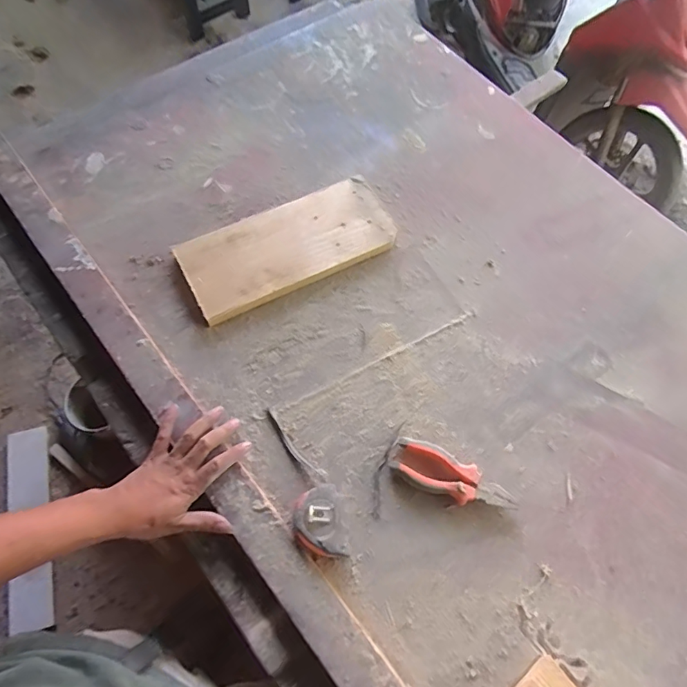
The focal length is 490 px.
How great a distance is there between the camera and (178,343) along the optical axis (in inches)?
27.57

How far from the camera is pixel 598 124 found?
179.2 cm

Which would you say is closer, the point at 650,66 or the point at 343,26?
the point at 343,26

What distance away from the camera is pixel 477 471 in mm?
622

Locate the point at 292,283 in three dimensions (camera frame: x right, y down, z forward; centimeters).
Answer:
(-7.7, -8.9, 73.2)

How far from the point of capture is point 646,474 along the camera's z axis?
652 millimetres

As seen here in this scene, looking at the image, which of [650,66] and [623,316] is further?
[650,66]

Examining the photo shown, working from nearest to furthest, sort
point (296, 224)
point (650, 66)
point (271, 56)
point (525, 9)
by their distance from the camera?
point (296, 224), point (271, 56), point (650, 66), point (525, 9)

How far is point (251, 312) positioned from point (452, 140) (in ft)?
1.628

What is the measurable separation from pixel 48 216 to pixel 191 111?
1.001 ft

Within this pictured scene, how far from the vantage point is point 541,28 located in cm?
198.6

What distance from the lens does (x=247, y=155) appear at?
2.683 feet

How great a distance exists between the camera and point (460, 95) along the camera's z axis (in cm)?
93.1

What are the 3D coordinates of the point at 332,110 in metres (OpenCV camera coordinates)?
(-0.021, -0.420, 0.886)

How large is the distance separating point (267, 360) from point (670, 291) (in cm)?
63.4

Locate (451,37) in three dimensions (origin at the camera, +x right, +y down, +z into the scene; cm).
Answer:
(47.3, -133.7, 214.6)

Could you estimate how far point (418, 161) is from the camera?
0.861 metres

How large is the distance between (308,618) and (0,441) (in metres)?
1.484

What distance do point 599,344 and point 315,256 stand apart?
43.9 centimetres

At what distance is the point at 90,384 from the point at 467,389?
520 mm

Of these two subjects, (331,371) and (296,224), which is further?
(296,224)

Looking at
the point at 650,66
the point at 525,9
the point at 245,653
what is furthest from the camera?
the point at 525,9

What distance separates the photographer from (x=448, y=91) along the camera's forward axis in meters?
0.932
